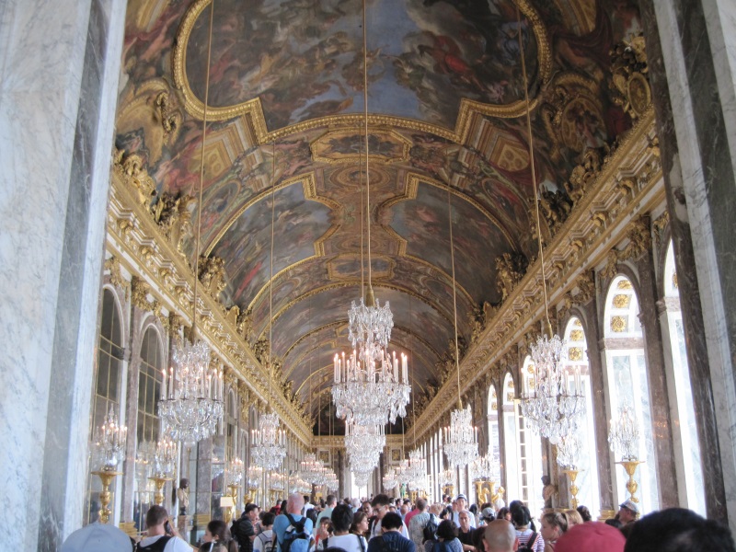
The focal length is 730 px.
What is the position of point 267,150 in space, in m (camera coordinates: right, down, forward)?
(-2.43, -3.03, 17.67)

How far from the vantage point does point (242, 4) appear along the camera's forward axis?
41.0 feet

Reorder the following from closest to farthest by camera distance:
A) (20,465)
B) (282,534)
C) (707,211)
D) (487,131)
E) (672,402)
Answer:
1. (20,465)
2. (707,211)
3. (282,534)
4. (672,402)
5. (487,131)

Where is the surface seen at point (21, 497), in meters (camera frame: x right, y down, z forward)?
(-1.92, 1.22, 4.05)

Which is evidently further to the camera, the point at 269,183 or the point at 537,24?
the point at 269,183

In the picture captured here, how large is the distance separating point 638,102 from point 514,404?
13.8 metres

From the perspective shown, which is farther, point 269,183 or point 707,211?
point 269,183

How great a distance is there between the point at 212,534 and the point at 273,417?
43.1 feet

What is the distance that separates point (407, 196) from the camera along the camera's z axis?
70.9 feet

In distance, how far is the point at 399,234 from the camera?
984 inches

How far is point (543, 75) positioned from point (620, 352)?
514 cm

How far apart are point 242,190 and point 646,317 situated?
35.9 feet

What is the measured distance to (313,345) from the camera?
40375 millimetres

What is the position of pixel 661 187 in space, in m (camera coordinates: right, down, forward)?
(4.13, -1.25, 10.27)

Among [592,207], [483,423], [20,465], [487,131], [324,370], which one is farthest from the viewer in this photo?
[324,370]

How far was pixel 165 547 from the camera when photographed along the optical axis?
516 cm

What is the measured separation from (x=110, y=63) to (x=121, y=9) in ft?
1.88

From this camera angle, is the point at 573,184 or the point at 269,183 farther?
the point at 269,183

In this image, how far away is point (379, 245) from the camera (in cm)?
2655

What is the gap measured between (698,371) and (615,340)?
8.44 m

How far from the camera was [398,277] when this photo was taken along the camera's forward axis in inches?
1180

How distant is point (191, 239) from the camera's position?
17125 millimetres

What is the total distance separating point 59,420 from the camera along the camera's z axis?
446cm
